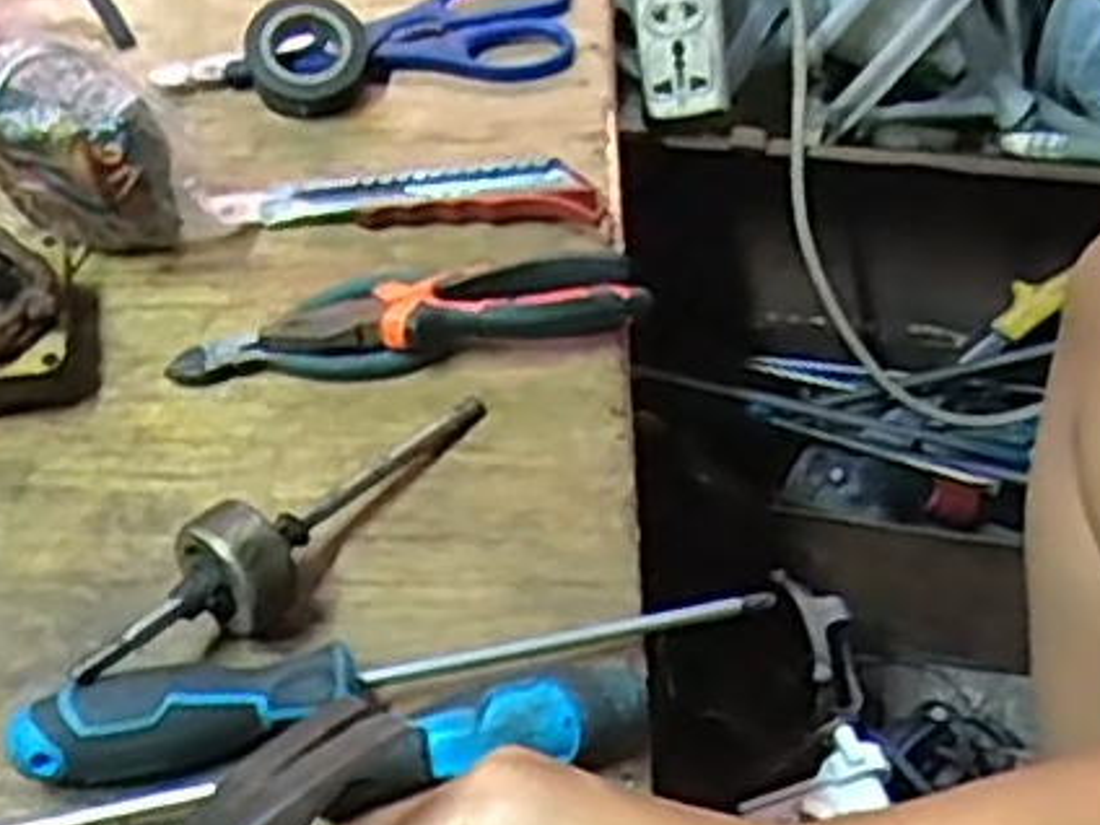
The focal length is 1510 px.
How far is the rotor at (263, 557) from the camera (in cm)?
54.7
